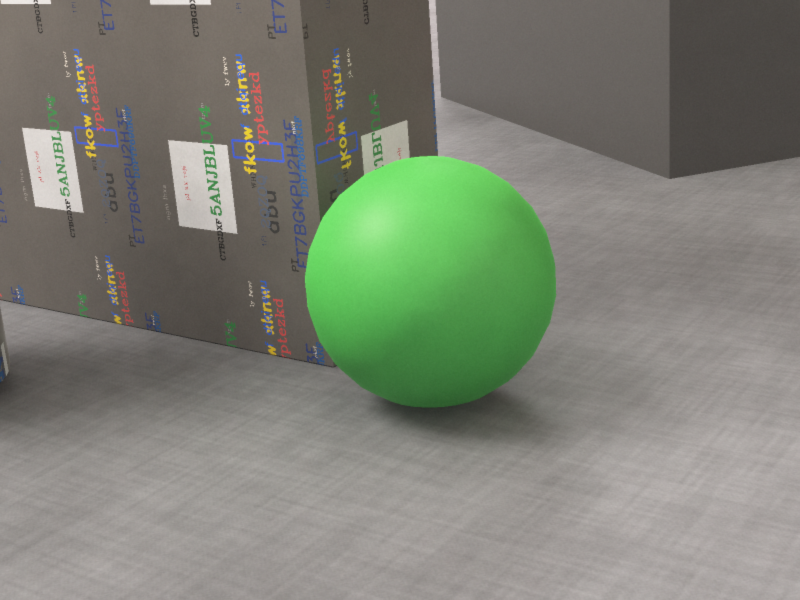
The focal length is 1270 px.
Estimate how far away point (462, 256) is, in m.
0.308
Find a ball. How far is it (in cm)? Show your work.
Position in the image: (430, 282)
Edges: (342, 193), (519, 370)
Size in the image = sqrt((519 - 342)^2 + (370 - 193)^2) = 250 px
Physical size: about 6.4 cm
Distance = focal length * physical size / size in the image = 1270 * 6.4 / 250 = 32.5 cm
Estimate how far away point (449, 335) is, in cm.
30.9
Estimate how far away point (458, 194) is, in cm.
31.5
